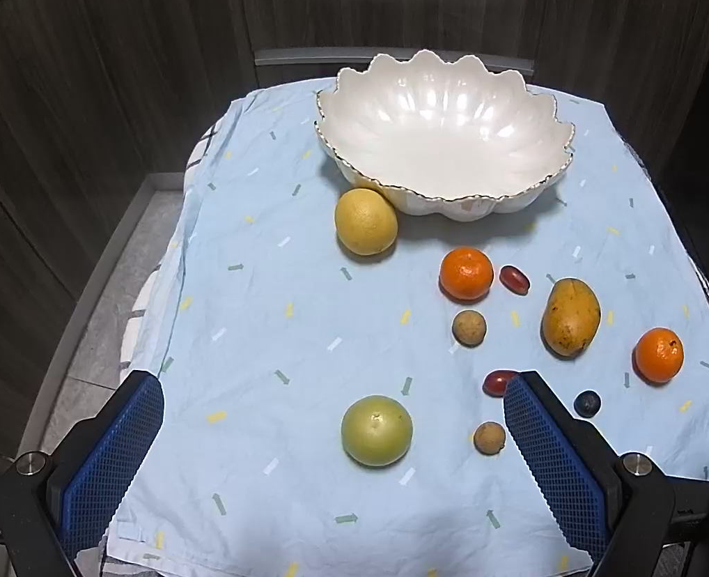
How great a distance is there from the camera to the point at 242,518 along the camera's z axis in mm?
260

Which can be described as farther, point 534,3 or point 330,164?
point 534,3

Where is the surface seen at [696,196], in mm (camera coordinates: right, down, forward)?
(763, -182, 712)

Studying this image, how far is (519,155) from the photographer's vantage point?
17.99 inches

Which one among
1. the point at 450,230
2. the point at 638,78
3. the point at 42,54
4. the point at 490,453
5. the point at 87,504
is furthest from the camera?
the point at 638,78

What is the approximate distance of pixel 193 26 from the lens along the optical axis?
2.366 feet

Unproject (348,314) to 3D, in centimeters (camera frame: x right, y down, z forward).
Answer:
(-0.5, 2.2, 35.8)

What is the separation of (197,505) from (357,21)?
2.650 ft

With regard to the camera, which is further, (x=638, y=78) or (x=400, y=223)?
(x=638, y=78)

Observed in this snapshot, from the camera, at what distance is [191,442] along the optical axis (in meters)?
0.29

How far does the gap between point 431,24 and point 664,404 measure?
2.413ft

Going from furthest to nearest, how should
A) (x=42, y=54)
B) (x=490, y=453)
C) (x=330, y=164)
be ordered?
(x=42, y=54)
(x=330, y=164)
(x=490, y=453)

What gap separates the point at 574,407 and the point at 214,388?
0.28 meters

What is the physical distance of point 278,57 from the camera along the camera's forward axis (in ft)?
2.56

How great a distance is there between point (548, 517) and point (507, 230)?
0.890 feet

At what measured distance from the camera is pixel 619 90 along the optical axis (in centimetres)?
73.3

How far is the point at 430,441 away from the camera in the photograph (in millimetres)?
292

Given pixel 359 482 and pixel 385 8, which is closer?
pixel 359 482

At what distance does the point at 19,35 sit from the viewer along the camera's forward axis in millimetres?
507

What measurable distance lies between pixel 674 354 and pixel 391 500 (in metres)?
0.25

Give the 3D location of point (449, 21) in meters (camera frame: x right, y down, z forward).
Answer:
(0.188, -0.500, 0.687)

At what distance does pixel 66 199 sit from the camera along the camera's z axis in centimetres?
76.6

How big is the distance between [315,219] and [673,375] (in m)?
0.37
